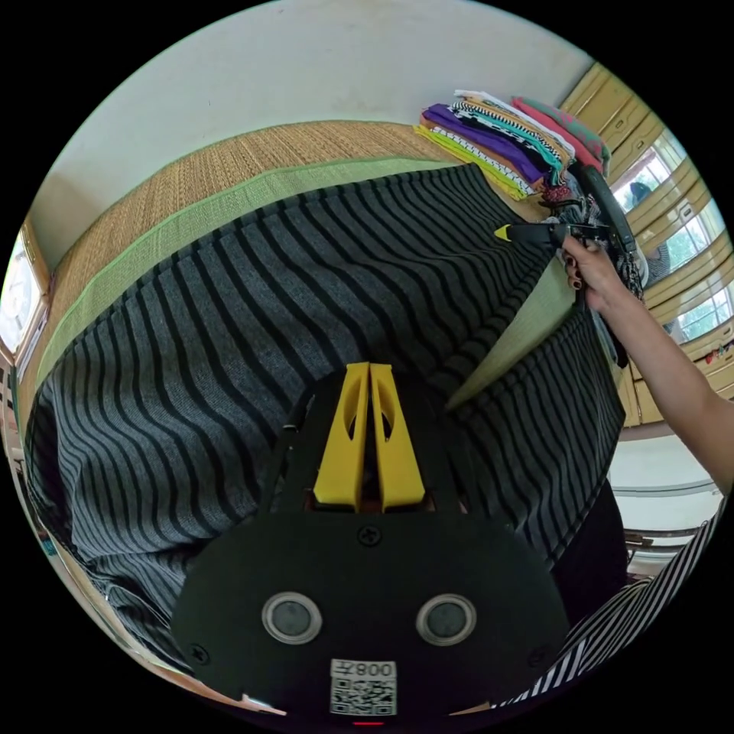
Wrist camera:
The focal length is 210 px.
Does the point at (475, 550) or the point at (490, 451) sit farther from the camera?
The point at (490, 451).
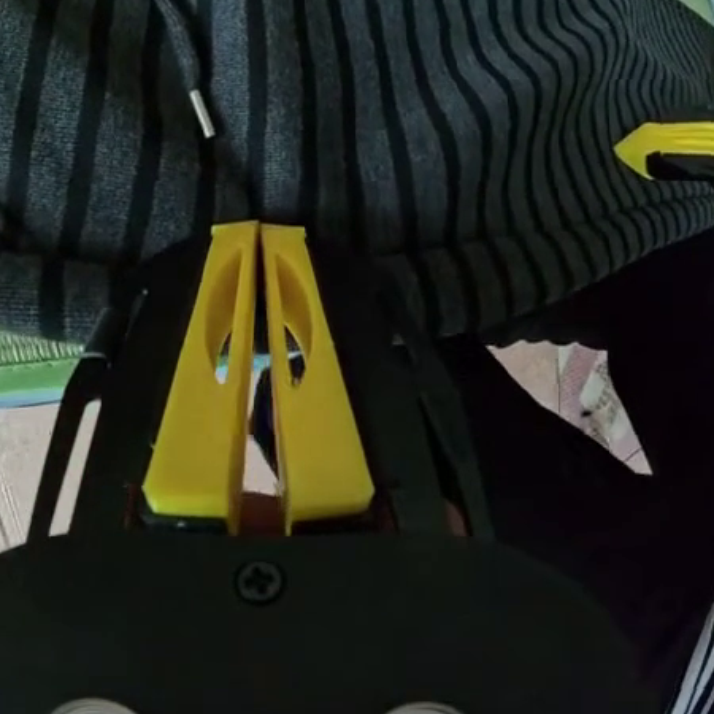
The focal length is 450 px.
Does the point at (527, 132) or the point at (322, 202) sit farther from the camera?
The point at (527, 132).
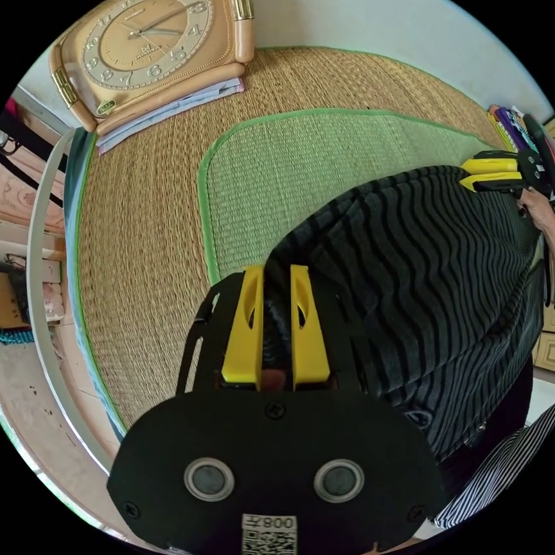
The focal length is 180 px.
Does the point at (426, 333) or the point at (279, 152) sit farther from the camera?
The point at (279, 152).
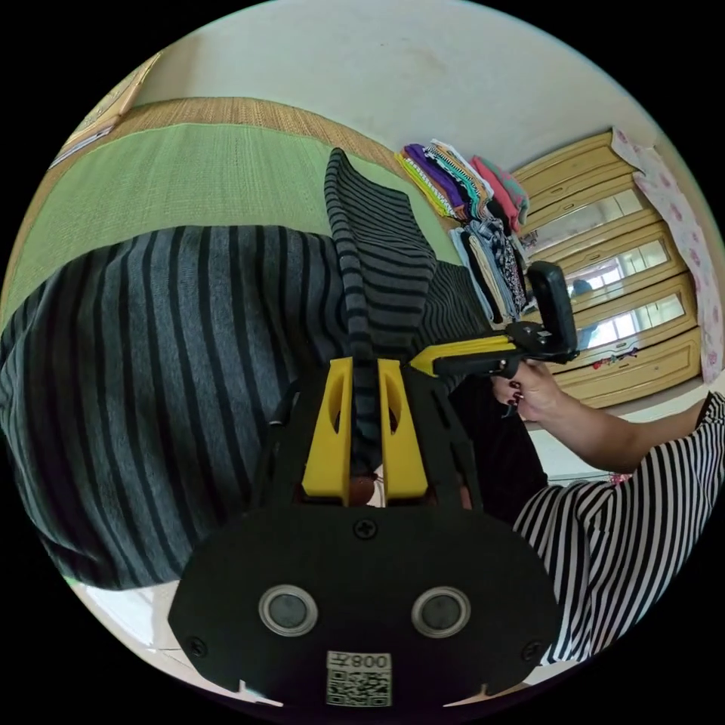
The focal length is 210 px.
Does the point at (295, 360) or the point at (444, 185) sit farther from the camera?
The point at (444, 185).
